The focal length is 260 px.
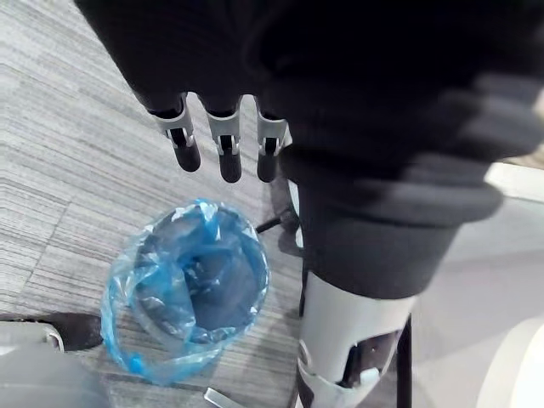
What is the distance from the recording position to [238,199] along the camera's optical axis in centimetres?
71.0

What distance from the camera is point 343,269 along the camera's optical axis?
0.203 feet

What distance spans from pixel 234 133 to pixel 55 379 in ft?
0.821

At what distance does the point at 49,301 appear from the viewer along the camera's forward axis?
18.17 inches

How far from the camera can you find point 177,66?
64 mm

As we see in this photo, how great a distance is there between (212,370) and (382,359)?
2.046 feet

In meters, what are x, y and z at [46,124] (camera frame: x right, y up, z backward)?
(-0.470, 0.179, -0.522)

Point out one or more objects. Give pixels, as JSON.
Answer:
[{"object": "bag", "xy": [184, 289]}]

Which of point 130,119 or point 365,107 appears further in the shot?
point 130,119

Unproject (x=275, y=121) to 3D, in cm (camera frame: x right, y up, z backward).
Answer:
(-0.1, 4.2, -11.9)

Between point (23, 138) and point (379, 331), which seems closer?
point (379, 331)

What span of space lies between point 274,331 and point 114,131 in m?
0.621

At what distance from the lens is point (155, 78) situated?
69 mm

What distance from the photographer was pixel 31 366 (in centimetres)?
21.6

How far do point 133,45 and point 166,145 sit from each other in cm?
63.6

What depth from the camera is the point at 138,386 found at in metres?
0.508

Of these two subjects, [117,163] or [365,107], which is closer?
[365,107]

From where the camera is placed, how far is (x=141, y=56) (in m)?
0.062
